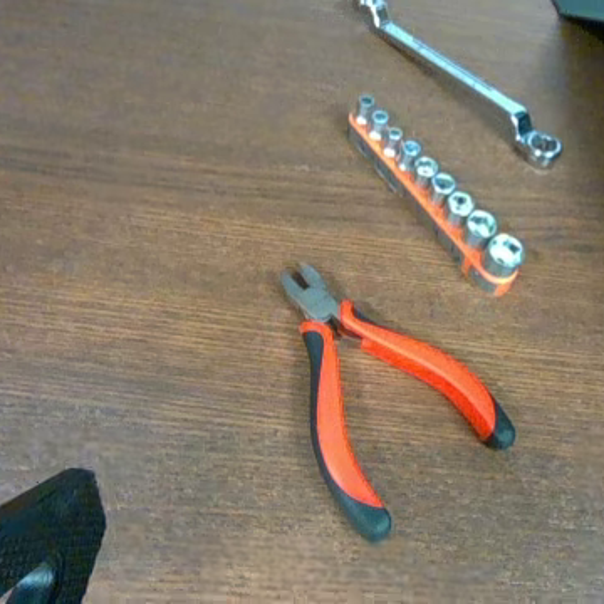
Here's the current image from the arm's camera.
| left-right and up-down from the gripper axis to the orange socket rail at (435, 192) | Right 33 mm; up 9 mm |
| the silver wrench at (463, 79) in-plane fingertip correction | Right 57 mm; up 51 mm |
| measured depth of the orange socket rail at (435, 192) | 246 mm |
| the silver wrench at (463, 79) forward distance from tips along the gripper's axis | 257 mm |
